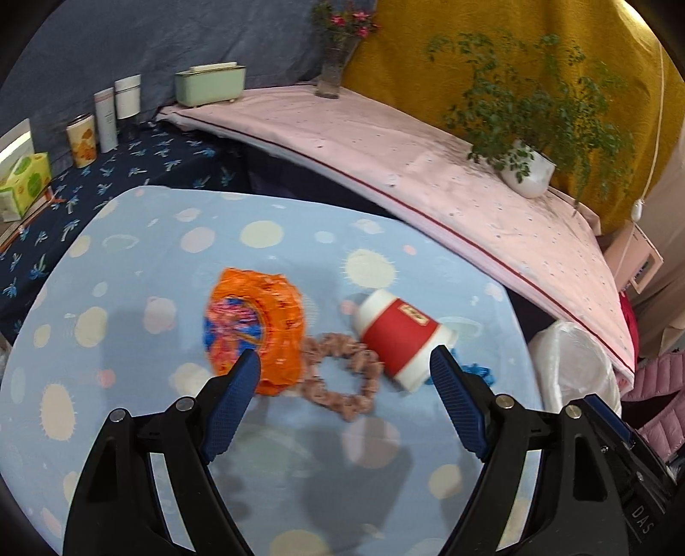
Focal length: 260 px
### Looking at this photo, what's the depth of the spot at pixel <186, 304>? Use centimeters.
The spot at pixel <186, 304> sits about 22.7 centimeters away.

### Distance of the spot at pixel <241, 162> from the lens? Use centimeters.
About 60.4 centimeters from the camera.

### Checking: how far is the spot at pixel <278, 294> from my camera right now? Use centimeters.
Looks like 22.7 centimeters.

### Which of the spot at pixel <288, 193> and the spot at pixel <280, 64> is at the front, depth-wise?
It's the spot at pixel <288, 193>.

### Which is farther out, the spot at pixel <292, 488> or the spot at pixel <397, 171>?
That would be the spot at pixel <397, 171>.

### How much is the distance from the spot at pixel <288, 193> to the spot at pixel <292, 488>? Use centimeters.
They're about 63.8 centimeters apart.

